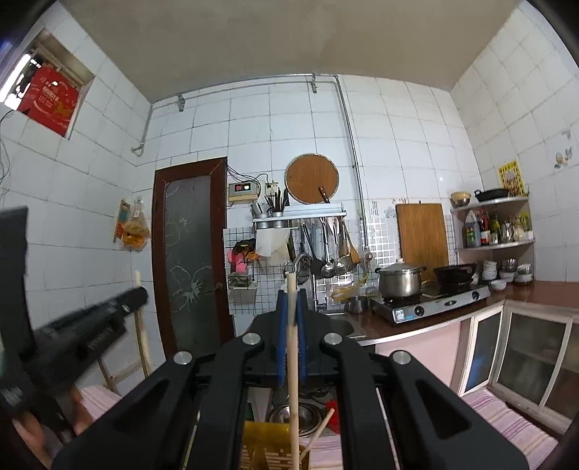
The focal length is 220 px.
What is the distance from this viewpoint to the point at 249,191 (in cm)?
148.0

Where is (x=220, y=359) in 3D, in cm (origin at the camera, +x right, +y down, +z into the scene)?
(-2.4, 4.2, 6.6)

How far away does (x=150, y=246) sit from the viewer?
1.511 metres

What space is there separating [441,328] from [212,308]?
145.4cm

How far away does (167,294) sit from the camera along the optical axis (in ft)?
4.869

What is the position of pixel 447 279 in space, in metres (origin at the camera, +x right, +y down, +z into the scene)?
(0.945, 0.251, 1.082)

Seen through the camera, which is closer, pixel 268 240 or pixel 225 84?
pixel 268 240

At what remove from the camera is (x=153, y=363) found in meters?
1.419

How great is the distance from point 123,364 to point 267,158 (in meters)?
1.936

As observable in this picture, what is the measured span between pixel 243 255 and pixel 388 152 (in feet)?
4.327

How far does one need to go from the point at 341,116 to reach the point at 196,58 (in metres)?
1.285

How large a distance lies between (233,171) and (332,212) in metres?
0.758

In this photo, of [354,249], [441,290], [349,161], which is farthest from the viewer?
[349,161]

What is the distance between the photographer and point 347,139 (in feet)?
5.053

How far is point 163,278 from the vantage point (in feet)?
4.902

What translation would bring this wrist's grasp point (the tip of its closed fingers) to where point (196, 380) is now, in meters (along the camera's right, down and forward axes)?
(-0.033, 0.013, -0.069)

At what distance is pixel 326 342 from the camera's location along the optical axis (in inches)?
2.98

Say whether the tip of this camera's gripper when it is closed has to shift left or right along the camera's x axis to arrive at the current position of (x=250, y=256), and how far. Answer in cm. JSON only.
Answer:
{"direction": "left", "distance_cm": 25.1}

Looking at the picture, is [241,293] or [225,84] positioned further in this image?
[225,84]

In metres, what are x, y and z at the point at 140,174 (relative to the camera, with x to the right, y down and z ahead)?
(-1.295, -0.552, 1.563)

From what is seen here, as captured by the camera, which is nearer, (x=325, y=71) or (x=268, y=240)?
(x=268, y=240)

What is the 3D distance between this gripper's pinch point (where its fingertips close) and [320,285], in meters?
1.287

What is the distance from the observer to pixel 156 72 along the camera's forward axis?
124.3cm

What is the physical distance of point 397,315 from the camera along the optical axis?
0.920 metres

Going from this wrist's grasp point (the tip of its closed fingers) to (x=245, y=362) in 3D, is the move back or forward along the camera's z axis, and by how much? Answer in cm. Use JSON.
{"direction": "back", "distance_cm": 6.1}

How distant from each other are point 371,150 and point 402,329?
1267 mm

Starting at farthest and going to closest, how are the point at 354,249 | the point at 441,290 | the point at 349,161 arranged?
the point at 349,161 > the point at 354,249 > the point at 441,290
